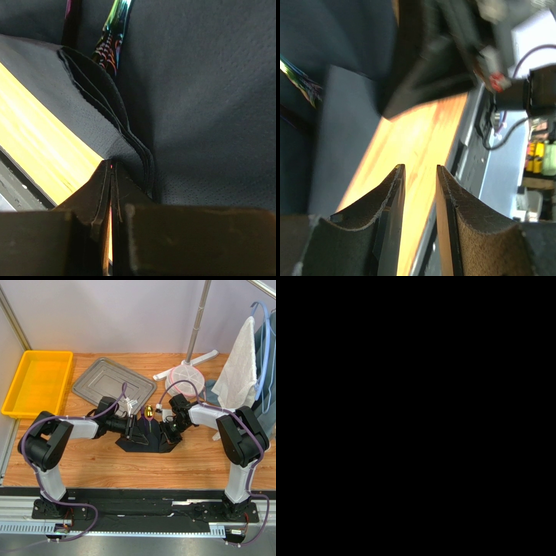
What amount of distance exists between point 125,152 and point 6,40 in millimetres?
95

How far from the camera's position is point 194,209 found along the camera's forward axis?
0.035 meters

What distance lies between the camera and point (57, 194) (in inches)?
9.78

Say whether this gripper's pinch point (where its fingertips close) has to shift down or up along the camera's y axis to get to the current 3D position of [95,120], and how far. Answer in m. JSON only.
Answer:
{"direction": "up", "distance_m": 0.026}

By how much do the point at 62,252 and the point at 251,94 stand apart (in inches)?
3.02

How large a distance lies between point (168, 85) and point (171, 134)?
24mm

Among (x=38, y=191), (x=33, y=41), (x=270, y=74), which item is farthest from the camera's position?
(x=38, y=191)

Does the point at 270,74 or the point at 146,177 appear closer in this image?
the point at 270,74

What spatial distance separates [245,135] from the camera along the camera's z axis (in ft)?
0.311

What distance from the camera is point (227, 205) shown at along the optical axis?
0.123m

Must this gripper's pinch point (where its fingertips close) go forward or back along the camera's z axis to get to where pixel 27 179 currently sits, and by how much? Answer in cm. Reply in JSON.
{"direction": "forward", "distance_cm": 14.6}

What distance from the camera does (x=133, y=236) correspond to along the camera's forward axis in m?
0.032

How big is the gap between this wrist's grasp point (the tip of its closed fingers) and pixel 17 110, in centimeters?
10.2

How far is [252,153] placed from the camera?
9.8 cm

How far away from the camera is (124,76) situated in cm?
11.1

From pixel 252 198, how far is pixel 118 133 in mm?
67

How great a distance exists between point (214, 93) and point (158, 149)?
0.140 feet

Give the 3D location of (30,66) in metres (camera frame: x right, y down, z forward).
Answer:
(-0.063, -0.042, 0.139)

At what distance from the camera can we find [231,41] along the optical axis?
0.079 metres

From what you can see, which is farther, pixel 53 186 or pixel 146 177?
pixel 53 186

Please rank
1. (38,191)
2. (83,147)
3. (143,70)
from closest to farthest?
(143,70) → (83,147) → (38,191)

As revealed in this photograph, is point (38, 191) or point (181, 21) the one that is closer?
point (181, 21)

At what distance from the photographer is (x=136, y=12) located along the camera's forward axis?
9.0cm

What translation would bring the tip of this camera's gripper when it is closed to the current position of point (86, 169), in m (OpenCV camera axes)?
(-0.021, 0.007, 0.033)

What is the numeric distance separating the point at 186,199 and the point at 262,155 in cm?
5.2

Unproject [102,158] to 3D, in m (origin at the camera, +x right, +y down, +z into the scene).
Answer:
(-0.024, 0.014, 0.160)

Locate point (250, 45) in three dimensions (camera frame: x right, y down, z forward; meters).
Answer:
(0.033, -0.028, 0.077)
